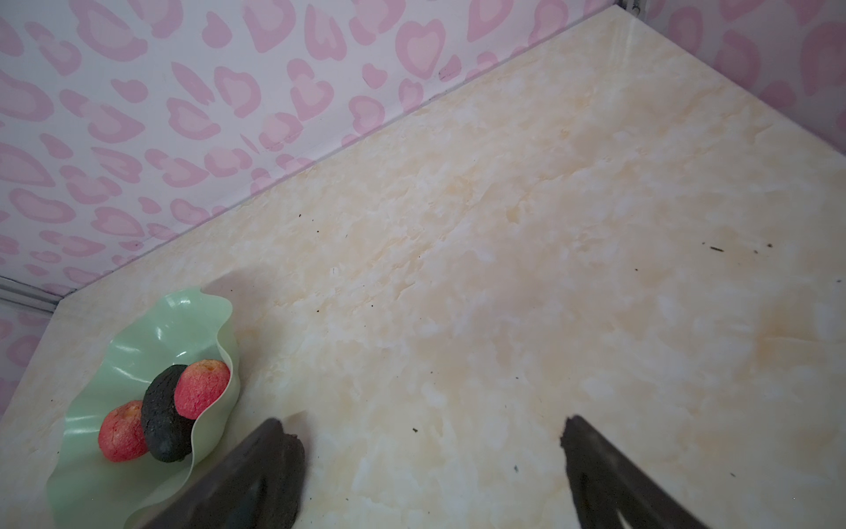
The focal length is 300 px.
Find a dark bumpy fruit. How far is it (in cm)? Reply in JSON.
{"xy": [165, 426], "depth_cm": 29.4}
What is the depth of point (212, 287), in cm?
44.3
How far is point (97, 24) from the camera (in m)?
0.34
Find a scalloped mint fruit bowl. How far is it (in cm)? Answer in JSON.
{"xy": [98, 491], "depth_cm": 29.3}
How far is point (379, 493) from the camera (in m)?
0.24
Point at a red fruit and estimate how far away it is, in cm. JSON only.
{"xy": [204, 379], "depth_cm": 28.9}
